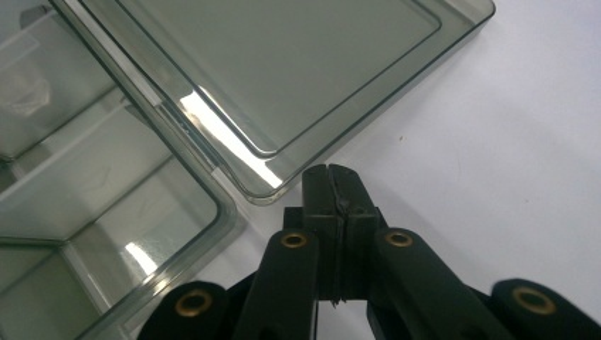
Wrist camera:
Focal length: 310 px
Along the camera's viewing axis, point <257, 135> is 5in out.
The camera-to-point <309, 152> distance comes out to 5in.
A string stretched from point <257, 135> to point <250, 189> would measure 1in.
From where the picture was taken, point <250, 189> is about 5in away.
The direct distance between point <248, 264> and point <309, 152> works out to 2in.
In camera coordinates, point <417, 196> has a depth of 5in.
